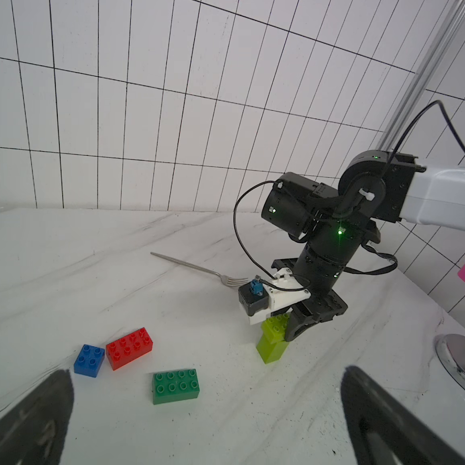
If you use the dark green lego brick at (x=175, y=385) as a reference, is the blue brick at (x=89, y=360) on the left or the right in the photo?
Left.
What's the vertical direction in the image for the gripper to approach the dark green lego brick at (x=175, y=385)?
Down.
If the camera-carrying gripper advances 8 centimeters, do the fingertips travel past the point even with the blue brick at (x=89, y=360)?
No.
